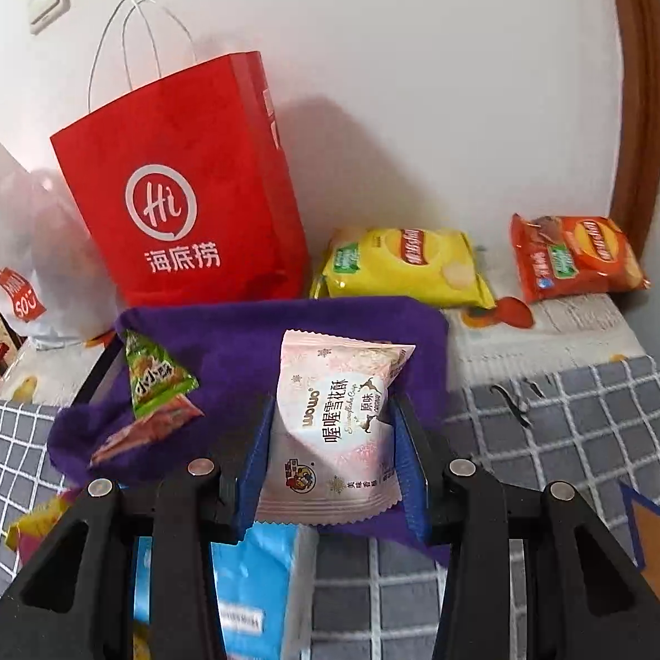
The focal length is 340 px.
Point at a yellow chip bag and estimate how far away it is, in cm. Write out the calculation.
Pixel: (428, 266)
Edge pixels: (325, 264), (476, 269)
Size in the image = √((476 − 325)² + (269 − 264)²) = 151 px
Actual size ≈ 16.3 cm
Distance = focal length × actual size ÷ size in the image = 340 × 16.3 ÷ 151 = 36.7 cm
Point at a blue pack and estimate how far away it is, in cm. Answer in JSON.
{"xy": [264, 575], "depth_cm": 13.4}
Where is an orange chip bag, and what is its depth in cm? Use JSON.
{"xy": [564, 256], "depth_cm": 32.7}
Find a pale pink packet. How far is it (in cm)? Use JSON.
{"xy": [332, 472], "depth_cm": 9.7}
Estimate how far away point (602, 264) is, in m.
0.31
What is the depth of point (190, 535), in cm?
5.3
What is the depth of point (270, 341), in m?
0.34
